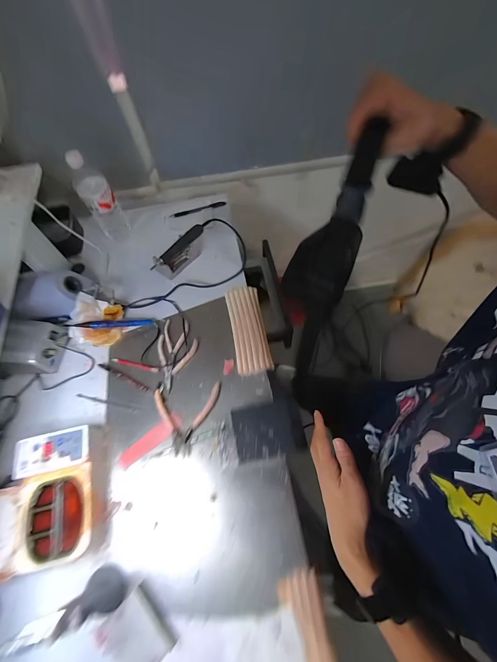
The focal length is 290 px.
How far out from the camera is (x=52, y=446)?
482 mm

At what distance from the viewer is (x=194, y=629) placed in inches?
16.51

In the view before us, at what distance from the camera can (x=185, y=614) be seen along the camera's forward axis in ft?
1.40

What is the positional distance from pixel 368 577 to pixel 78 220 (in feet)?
3.26

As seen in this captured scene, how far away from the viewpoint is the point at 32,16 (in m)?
0.81

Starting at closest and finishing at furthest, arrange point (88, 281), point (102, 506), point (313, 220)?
point (102, 506) < point (88, 281) < point (313, 220)

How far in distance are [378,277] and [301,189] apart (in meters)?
0.82

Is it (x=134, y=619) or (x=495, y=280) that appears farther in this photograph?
(x=495, y=280)

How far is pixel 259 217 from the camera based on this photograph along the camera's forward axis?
113.6cm

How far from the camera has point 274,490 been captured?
1.613 feet

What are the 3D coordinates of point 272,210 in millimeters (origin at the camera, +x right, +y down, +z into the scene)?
(94, -472, 1122)

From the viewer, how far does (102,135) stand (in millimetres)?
1149

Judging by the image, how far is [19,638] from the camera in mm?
316

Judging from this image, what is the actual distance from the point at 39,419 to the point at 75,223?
529 millimetres

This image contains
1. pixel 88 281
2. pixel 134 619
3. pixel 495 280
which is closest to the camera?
pixel 134 619

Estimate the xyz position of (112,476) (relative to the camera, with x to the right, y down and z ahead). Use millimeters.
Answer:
(-243, 261, 514)

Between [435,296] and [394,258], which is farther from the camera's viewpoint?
[394,258]

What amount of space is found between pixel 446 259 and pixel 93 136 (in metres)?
1.34

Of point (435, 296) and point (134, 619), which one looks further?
point (435, 296)

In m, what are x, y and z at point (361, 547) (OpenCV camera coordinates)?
(0.125, 0.241, 0.318)

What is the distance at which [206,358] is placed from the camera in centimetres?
67.5

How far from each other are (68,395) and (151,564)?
34.8 cm

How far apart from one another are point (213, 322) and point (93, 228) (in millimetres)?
459
